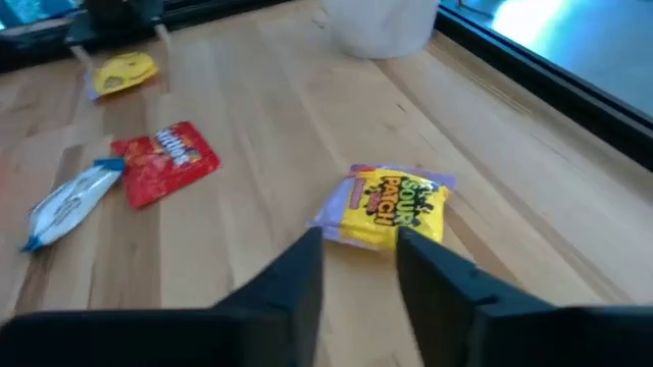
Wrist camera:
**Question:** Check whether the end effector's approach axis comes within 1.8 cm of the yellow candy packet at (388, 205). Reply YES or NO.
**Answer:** NO

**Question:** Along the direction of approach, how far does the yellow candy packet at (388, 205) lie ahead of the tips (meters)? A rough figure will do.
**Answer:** approximately 0.09 m

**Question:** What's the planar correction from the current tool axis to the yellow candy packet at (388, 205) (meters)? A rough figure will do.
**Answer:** right 0.02 m, then down 0.03 m

